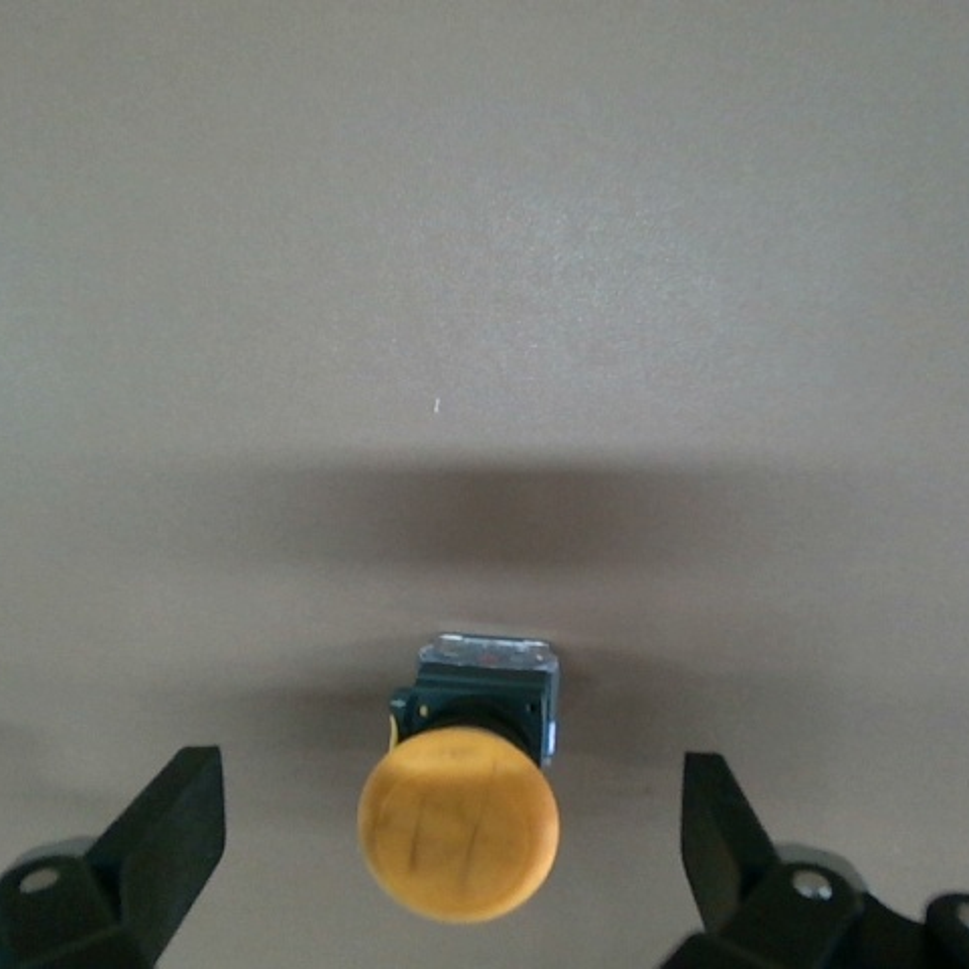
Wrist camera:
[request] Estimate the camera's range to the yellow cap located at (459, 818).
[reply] 5.6in
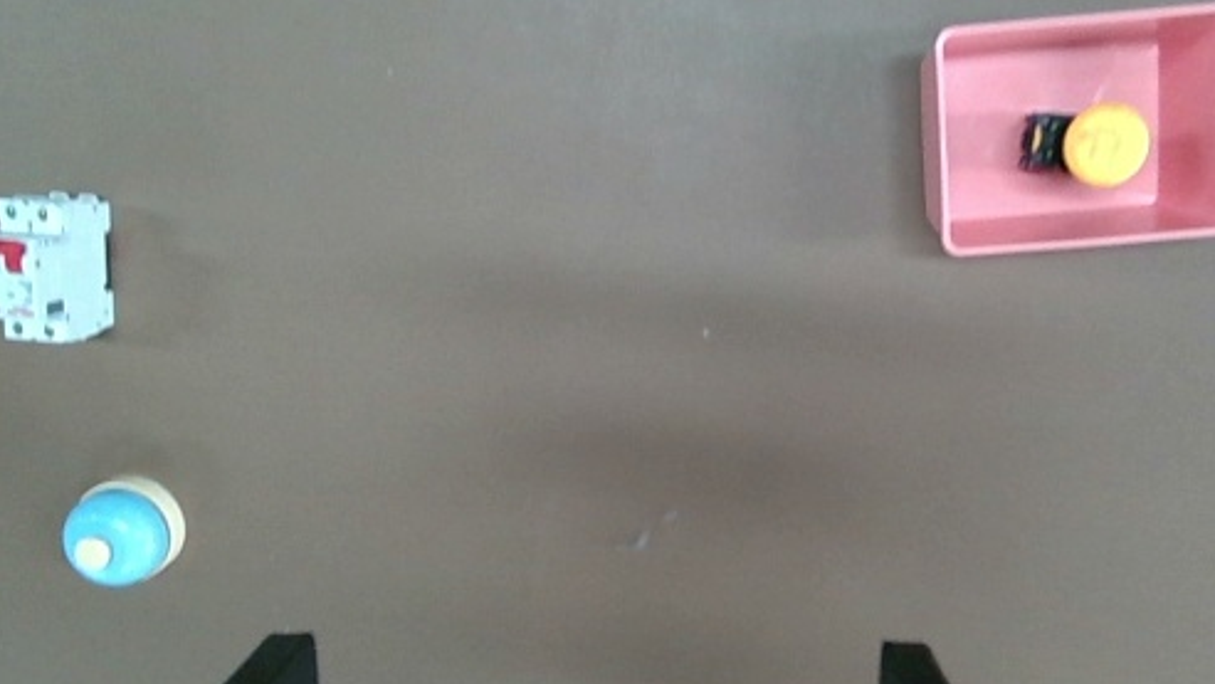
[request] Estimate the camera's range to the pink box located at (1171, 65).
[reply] 19.6in
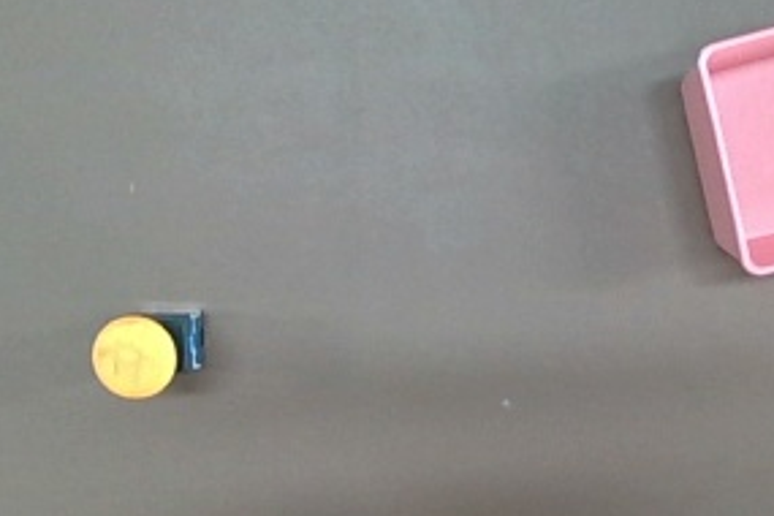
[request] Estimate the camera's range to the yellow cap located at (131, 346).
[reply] 19.1in
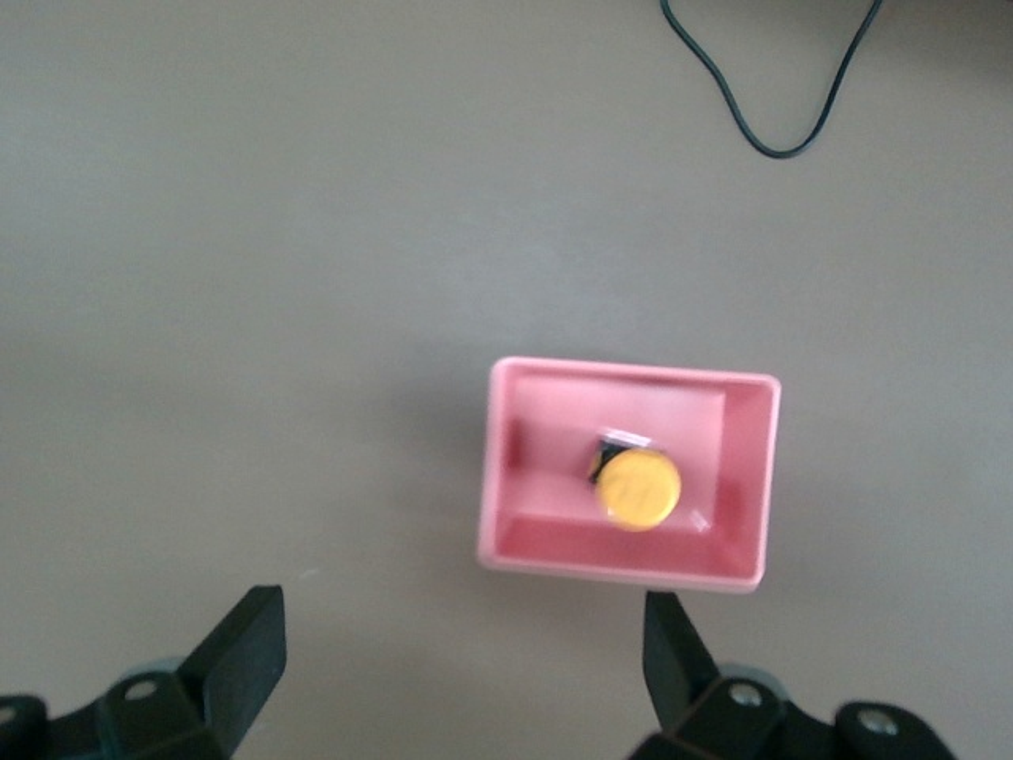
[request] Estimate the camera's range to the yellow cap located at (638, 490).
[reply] 11.7in
